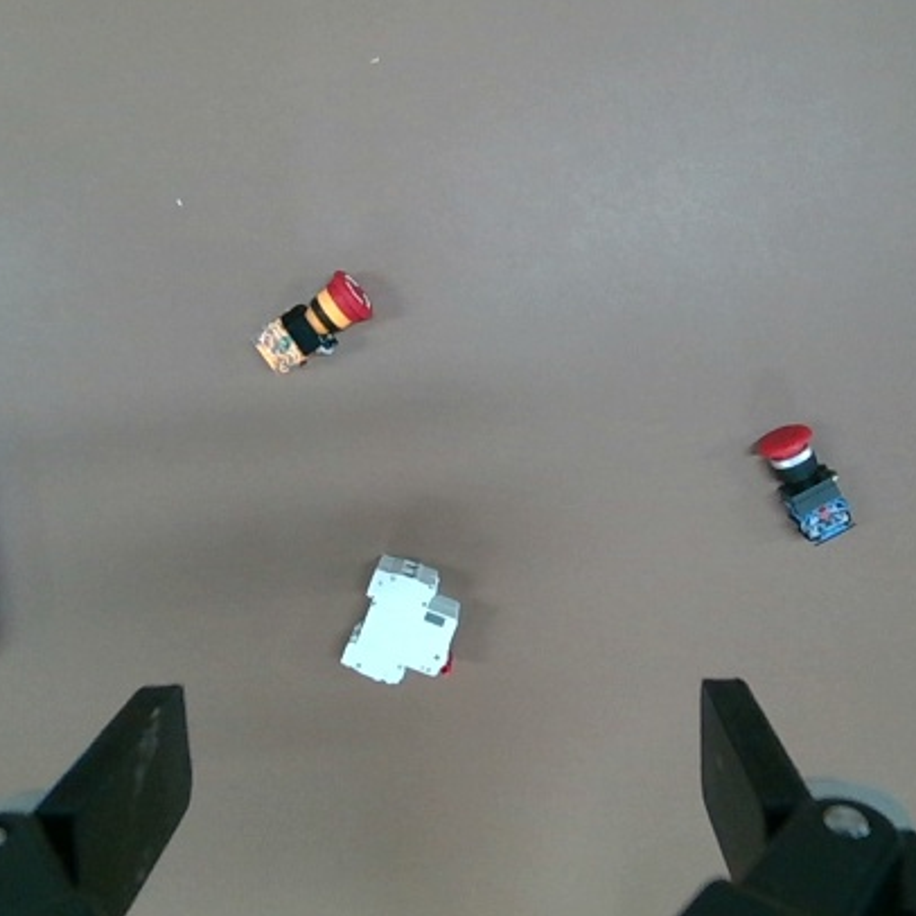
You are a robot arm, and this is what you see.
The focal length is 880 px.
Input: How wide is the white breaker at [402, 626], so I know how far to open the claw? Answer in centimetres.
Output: approximately 6.3 centimeters
